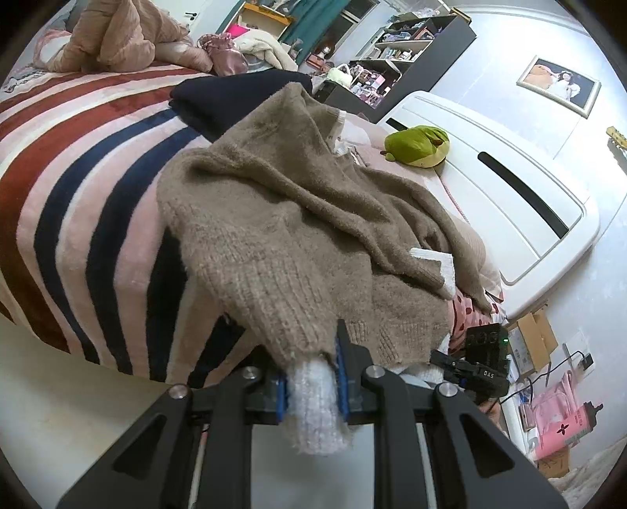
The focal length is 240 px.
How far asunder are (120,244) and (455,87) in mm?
1939

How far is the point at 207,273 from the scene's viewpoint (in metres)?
0.100

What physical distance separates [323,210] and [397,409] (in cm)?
21.0

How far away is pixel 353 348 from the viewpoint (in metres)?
0.094

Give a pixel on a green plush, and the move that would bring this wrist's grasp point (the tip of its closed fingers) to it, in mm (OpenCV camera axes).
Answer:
(417,146), offset (407, -487, 644)

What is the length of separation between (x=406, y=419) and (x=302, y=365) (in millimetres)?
44

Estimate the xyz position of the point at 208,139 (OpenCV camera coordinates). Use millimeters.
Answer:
(-162, -197, 316)

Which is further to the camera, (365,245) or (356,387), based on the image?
(365,245)

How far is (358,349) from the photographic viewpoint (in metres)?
0.094

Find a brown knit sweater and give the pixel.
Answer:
(282, 227)

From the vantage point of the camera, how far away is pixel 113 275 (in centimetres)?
15.6

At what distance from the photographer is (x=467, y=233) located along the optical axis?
537mm

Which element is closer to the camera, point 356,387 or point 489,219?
point 356,387

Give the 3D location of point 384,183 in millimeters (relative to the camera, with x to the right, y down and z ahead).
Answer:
(171, -192, 526)

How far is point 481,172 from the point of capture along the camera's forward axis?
769mm

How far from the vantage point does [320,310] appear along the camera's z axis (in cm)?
10.1

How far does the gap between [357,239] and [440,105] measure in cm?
142.4

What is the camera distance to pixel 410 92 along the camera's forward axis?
4.378 ft

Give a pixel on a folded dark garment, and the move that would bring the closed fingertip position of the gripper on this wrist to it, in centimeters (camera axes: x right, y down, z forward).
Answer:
(227,98), offset (-14.1, -31.5, 18.6)

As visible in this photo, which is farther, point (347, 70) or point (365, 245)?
point (347, 70)

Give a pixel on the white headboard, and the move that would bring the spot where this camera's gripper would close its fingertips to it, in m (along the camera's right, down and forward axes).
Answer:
(510, 204), offset (0.734, -0.258, 0.511)

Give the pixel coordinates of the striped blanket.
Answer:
[78,188]
